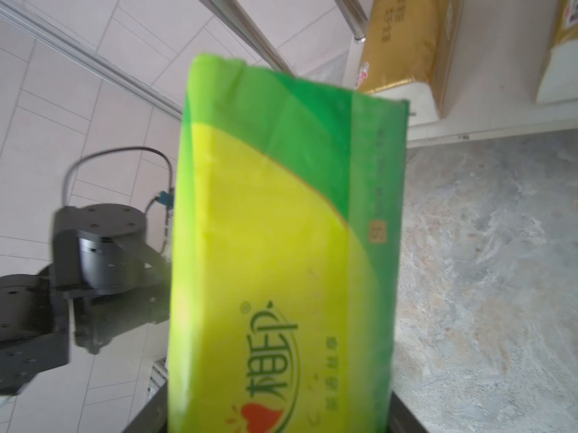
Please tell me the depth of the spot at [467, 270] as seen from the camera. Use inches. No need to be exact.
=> About 12 in.
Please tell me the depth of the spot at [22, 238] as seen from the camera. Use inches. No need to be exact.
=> About 21 in.
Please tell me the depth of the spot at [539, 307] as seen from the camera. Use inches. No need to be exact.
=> About 10 in.
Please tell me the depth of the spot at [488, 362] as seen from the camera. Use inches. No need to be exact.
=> About 11 in.
